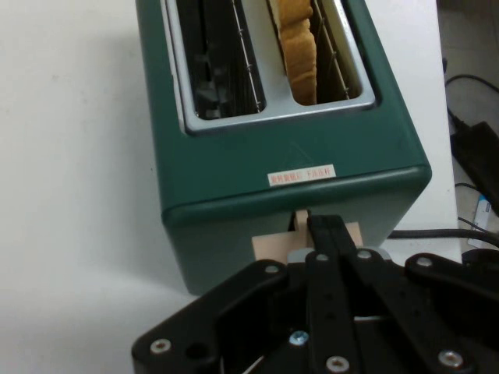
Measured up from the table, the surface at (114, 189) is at 0 cm.
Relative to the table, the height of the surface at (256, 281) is 21 cm.
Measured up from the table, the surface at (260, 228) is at 13 cm.
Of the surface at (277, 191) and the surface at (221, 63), the surface at (221, 63) is lower.
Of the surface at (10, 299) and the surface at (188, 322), the surface at (188, 322) is higher.
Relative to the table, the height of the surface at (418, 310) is 24 cm.
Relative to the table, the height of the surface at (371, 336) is 23 cm.
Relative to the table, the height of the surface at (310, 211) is 15 cm.
